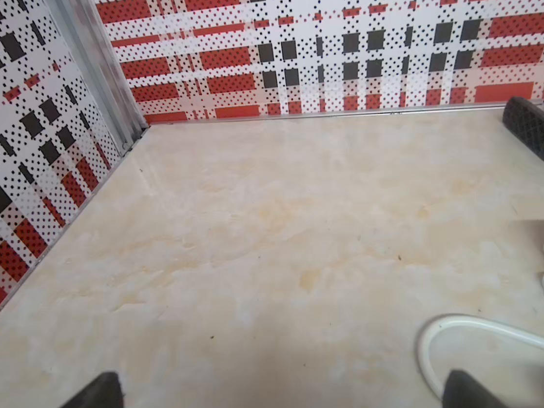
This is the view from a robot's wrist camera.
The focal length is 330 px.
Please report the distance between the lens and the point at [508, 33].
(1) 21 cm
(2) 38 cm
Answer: (2)
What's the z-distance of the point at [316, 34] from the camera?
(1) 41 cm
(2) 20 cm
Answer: (1)
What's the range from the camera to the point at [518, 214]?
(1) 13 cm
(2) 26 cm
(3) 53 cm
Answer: (2)
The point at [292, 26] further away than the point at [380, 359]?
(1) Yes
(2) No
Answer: (1)
